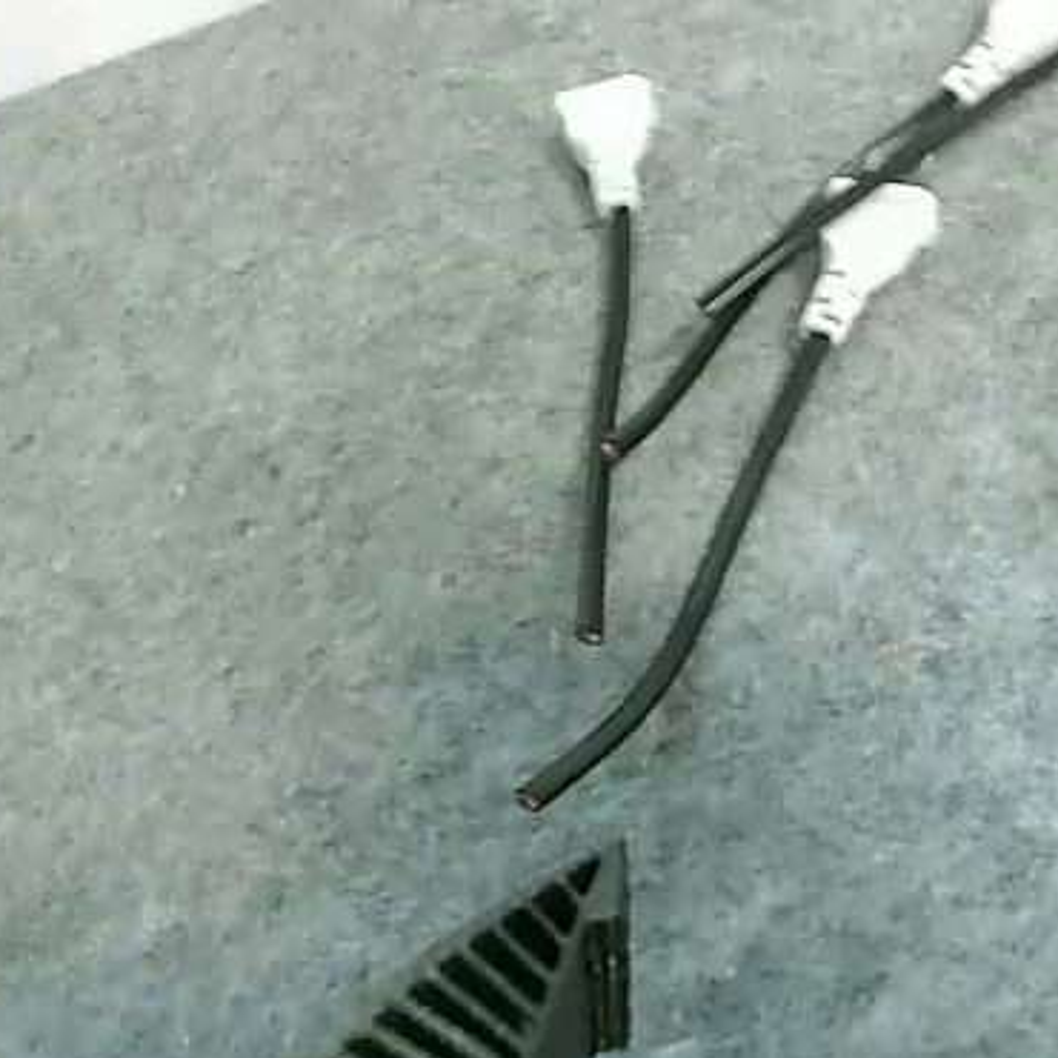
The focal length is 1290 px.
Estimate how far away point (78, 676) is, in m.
0.271
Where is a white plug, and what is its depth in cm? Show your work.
Location: (607, 115)
Opposite edges: (576, 156), (650, 134)
Apparent span = √((650 − 576)² + (156 − 134)²) = 77 px
Actual span ≈ 1.8 cm
Distance = focal length × actual span / apparent span = 1290 × 1.8 / 77 = 30.2 cm
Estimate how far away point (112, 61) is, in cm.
39.2
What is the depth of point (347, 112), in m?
0.350
